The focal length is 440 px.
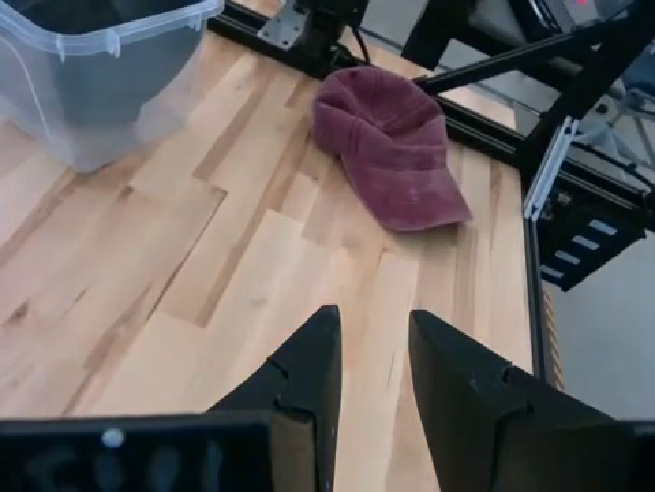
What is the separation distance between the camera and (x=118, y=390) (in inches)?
14.34

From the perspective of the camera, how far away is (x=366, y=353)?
19.36 inches

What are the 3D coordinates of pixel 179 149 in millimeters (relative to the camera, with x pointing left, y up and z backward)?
(192, 125, -579)

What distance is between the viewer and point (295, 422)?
0.167 ft

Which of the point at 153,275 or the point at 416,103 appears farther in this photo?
the point at 416,103

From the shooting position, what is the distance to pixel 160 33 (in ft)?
1.447

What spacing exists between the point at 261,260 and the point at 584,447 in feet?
1.587

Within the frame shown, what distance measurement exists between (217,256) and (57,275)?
0.153 m

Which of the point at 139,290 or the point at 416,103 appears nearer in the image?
the point at 139,290

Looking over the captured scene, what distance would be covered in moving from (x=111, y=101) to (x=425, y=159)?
38.9 cm

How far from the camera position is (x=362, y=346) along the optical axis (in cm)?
49.5

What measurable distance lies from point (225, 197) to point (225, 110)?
0.190m

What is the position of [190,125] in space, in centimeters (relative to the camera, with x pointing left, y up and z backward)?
(19.0, 16.8, -62.0)

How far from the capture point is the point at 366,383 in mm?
467

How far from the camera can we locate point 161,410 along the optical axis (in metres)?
0.368

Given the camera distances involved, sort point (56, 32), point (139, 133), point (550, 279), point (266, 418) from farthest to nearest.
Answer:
point (550, 279) > point (139, 133) > point (56, 32) > point (266, 418)

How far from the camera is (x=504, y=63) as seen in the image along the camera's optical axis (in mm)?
632

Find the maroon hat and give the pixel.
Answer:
[392, 144]
